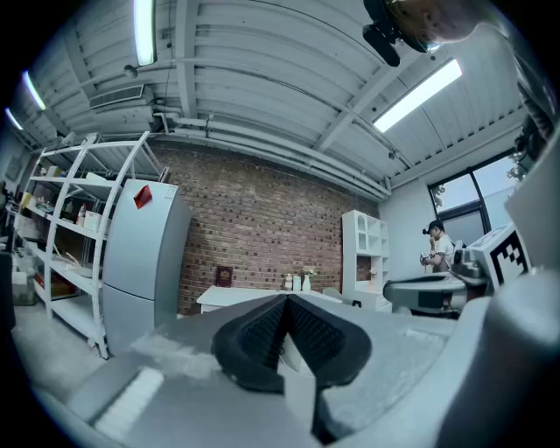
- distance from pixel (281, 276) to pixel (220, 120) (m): 2.28
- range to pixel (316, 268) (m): 1.78
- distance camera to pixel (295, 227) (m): 1.78
